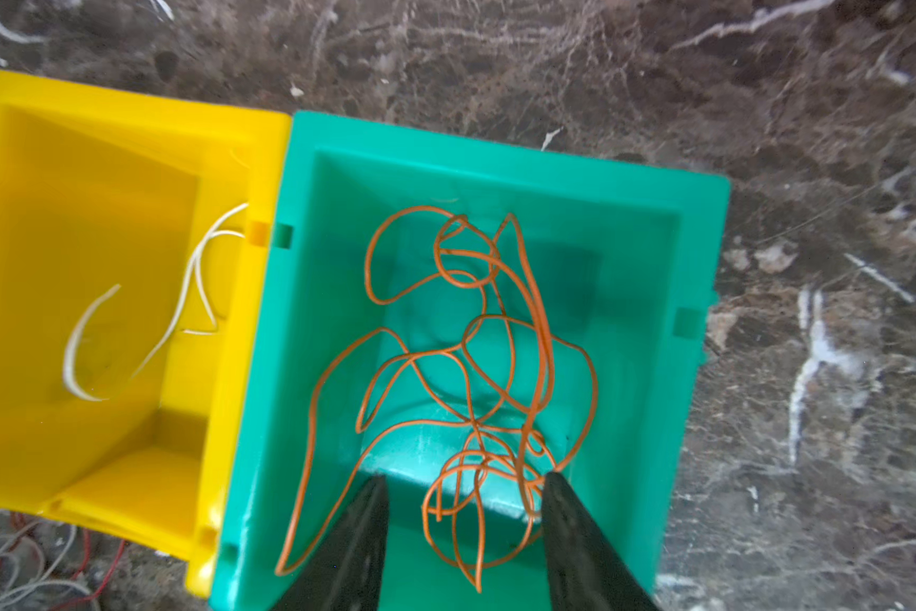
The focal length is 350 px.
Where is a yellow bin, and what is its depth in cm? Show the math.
Position in the image: (101, 177)
Opposite edges: (63, 520), (136, 94)
Size in the image = sqrt((136 - 63)^2 + (520 - 94)^2) = 432 px
Real size ≈ 17.6 cm
Depth = focal length * real size / size in the image = 350 * 17.6 / 432 = 14.3 cm
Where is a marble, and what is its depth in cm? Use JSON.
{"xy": [820, 104], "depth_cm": 15.1}
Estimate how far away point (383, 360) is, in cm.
17.6
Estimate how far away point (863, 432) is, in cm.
14.8
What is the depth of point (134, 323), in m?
0.178
